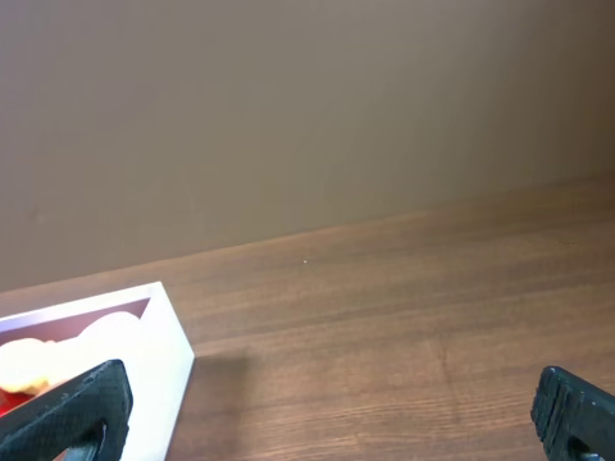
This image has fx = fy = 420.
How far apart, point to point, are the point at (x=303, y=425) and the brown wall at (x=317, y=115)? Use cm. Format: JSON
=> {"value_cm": 39.0}
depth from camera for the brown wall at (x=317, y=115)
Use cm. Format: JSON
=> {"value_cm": 56.2}
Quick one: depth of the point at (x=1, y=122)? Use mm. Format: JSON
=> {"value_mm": 579}
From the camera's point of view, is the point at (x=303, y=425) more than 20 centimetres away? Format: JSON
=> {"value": true}
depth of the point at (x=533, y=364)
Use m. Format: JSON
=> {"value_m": 0.315}
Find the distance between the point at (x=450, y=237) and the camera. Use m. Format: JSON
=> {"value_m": 0.526}
